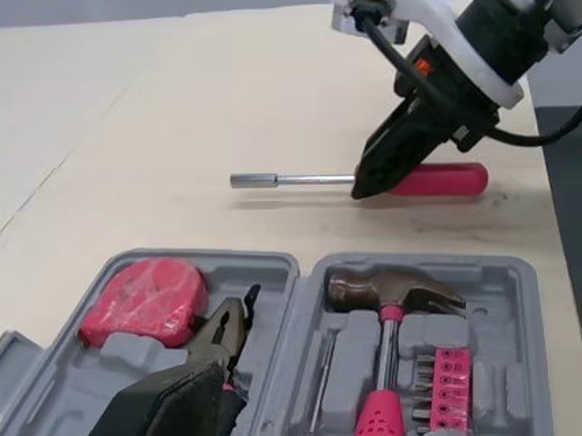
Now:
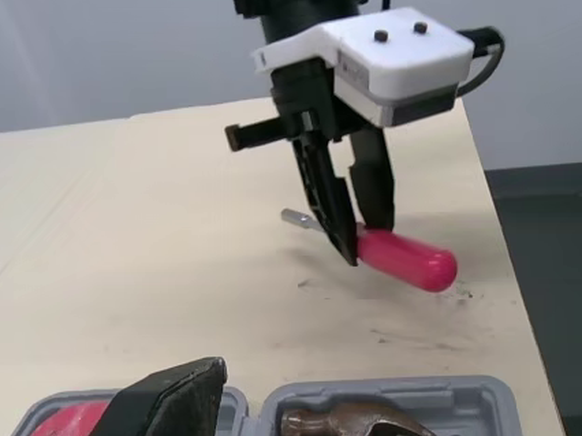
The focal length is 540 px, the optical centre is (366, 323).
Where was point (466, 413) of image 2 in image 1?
[492, 289]
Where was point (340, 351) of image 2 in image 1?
[382, 235]
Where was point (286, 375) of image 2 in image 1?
[332, 251]
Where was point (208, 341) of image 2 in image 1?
[262, 219]
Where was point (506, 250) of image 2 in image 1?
[543, 160]
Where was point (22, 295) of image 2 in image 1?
[91, 173]
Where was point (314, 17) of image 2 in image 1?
out of view
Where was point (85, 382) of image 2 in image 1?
[153, 246]
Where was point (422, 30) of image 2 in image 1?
out of view
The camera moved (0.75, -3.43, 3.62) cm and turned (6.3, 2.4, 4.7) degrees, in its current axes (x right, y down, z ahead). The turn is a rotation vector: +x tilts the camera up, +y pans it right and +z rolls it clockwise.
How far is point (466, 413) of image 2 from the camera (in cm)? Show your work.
Match in image 1: (492, 289)
Lens distortion: small
Corrected for the turn = (492, 289) rotated by (-6.3, -2.4, -4.7) degrees = (467, 339)
Shift in y = 339 - 413 = -74 px
Pixels from centre = 339 - 323 = 16 px
Depth = (focal length * move down - pixels from centre * move ahead) / shift = (540 * (-3.43) - 16 * 3.62) / (-74) = (-1852.2 - 57.92) / (-74) = -1910.12 / (-74) = 25.8 cm
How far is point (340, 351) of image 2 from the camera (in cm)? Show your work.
Match in image 1: (382, 235)
Lens distortion: small
Corrected for the turn = (382, 235) rotated by (-6.3, -2.4, -4.7) degrees = (355, 295)
Shift in y = 295 - 351 = -56 px
Pixels from centre = 295 - 323 = -28 px
Depth = (focal length * move down - pixels from centre * move ahead) / shift = (540 * (-3.43) - (-28) * 3.62) / (-56) = (-1852.2 - (-101.36)) / (-56) = -1750.84 / (-56) = 31.3 cm
